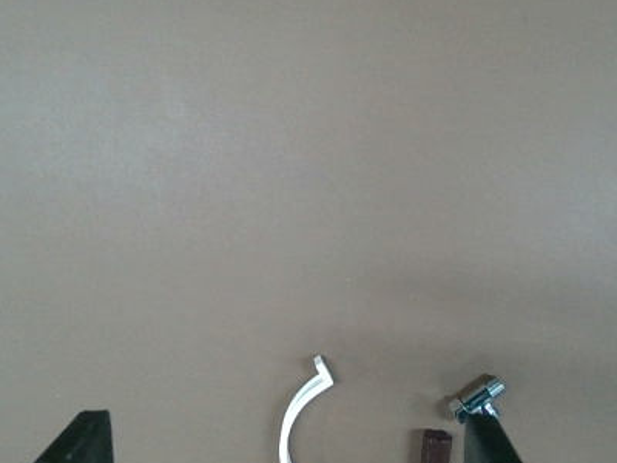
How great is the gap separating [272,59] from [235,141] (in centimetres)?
9.0

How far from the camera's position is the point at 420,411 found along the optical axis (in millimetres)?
620

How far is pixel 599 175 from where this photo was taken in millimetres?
607

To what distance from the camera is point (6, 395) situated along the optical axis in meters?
0.621

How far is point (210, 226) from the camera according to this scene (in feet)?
2.003

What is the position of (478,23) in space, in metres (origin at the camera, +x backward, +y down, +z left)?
(-0.599, -0.211, -0.174)

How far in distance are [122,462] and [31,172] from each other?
31.1 cm

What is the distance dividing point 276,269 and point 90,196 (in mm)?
202

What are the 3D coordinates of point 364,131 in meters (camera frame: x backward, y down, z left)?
(-0.605, -0.101, -0.057)

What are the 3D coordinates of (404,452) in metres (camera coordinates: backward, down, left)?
(-0.622, 0.230, -0.101)

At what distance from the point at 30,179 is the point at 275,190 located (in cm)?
24.8

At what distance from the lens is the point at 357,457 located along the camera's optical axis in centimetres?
62.3

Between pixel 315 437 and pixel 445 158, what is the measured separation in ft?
1.040

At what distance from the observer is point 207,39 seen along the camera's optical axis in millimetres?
601

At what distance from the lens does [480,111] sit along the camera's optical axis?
604mm

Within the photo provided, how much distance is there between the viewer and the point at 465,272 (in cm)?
61.2

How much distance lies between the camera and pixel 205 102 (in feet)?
1.981

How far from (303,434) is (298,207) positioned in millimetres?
234
